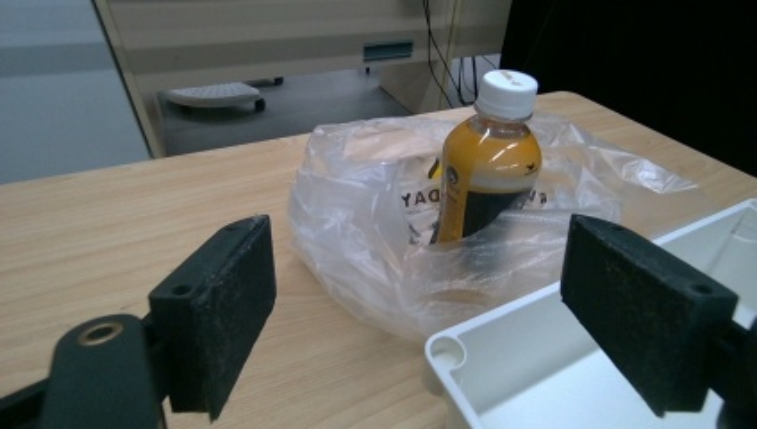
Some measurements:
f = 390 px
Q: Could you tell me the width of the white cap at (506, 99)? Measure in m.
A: Probably around 0.028 m.
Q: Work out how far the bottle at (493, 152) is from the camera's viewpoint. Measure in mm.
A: I'd estimate 212 mm.
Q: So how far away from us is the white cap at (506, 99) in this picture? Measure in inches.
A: That's 7.9 in.
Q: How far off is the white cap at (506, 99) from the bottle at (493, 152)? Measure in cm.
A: That's roughly 2.9 cm.
